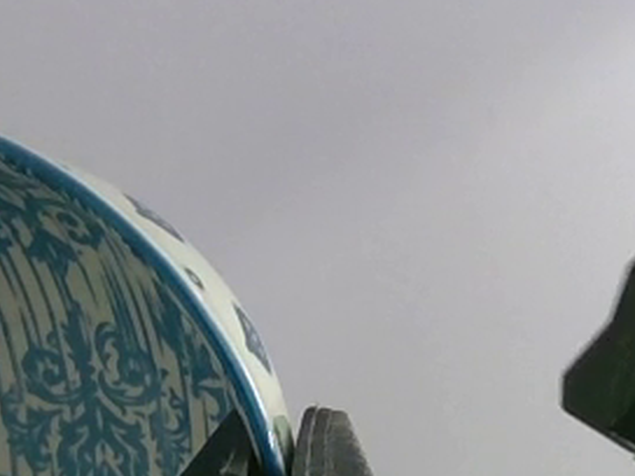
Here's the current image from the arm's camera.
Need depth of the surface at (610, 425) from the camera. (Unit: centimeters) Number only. 29.3
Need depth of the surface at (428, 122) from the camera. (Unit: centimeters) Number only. 62.5
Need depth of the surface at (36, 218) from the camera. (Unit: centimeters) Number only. 15.1
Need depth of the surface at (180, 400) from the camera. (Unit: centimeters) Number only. 15.0
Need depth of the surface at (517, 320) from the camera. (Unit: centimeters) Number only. 67.1
